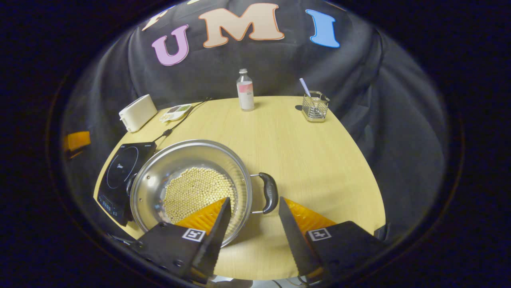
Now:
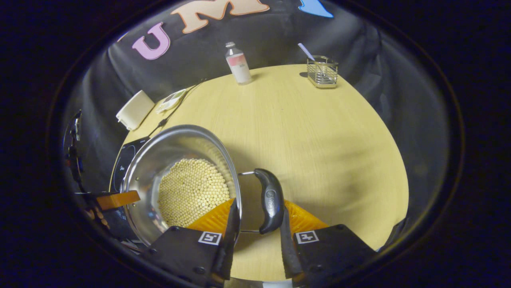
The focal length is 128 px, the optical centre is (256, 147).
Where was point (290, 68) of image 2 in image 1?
[288, 99]
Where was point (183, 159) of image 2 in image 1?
[194, 166]
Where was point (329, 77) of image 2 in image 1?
[320, 112]
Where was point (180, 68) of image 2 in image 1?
[190, 82]
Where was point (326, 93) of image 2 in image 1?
[316, 126]
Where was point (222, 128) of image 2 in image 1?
hidden
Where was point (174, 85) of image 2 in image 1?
[180, 97]
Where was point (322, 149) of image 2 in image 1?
[308, 172]
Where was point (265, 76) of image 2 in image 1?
[266, 105]
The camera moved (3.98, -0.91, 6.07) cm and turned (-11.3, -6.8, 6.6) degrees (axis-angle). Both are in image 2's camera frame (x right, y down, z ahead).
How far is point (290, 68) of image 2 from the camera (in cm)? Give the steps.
Same point in image 1: (288, 99)
Lens distortion: too large to triangulate
Depth ≈ 44.2 cm
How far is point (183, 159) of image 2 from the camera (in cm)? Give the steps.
Same point in image 1: (194, 166)
Lens distortion: too large to triangulate
Depth ≈ 23.5 cm
